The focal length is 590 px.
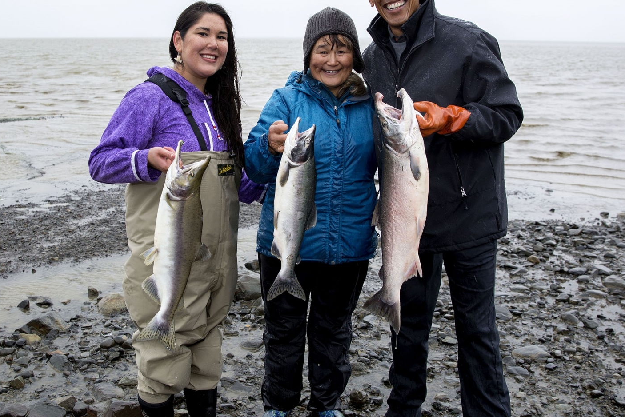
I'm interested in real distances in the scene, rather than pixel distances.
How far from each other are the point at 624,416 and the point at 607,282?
2.85 m

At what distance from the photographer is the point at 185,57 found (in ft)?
12.3

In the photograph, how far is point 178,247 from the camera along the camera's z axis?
10.8ft

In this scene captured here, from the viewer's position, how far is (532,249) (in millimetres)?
8434

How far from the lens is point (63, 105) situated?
2402 cm

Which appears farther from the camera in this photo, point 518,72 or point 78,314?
point 518,72

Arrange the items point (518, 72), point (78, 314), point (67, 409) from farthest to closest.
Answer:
1. point (518, 72)
2. point (78, 314)
3. point (67, 409)

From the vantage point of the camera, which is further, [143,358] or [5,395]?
[5,395]

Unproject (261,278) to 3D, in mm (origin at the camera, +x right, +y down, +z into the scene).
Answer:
(-359, 482, 4105)

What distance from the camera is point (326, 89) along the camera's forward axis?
386 cm

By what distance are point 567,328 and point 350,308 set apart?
300 centimetres

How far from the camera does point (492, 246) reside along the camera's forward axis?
3.73 m

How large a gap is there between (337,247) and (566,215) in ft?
25.3

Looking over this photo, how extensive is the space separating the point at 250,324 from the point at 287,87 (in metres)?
2.77

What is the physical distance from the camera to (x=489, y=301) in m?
3.70

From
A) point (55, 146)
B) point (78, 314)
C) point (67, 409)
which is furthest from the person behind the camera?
point (55, 146)

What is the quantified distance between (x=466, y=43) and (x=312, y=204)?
1.31m

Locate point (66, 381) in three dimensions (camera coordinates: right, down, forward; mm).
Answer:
(-1992, 1397, 4627)

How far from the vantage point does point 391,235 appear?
11.9 feet

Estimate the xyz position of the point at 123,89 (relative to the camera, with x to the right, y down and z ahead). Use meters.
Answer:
(-10.14, -6.42, 30.86)

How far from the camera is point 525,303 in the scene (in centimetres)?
669

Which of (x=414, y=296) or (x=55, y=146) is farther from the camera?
(x=55, y=146)

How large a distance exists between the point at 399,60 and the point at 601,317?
406 centimetres
